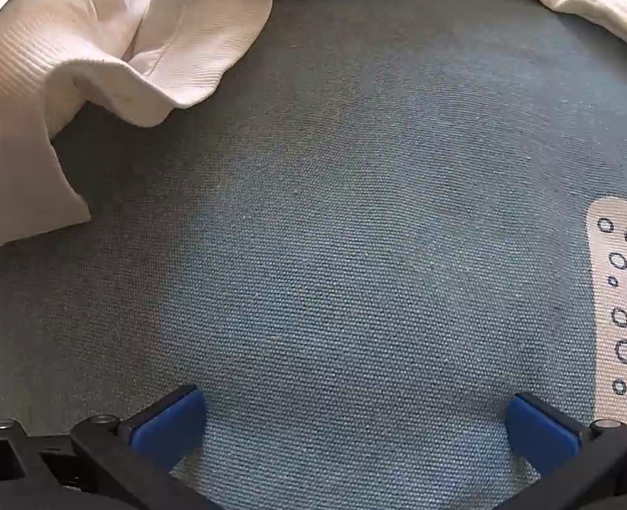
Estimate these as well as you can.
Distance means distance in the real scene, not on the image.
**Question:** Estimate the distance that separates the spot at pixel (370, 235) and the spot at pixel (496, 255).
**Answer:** approximately 4.8 cm

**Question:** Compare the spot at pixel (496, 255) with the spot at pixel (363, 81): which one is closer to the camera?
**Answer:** the spot at pixel (496, 255)

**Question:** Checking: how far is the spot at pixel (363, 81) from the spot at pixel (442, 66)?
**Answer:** approximately 4.1 cm

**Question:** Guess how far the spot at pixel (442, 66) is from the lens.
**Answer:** approximately 21.2 cm

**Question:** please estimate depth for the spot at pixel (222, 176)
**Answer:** approximately 19.3 cm

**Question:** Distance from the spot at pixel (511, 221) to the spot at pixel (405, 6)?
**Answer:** approximately 14.6 cm

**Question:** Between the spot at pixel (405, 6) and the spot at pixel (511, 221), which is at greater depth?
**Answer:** the spot at pixel (405, 6)

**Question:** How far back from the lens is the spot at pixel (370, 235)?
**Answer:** approximately 17.6 cm

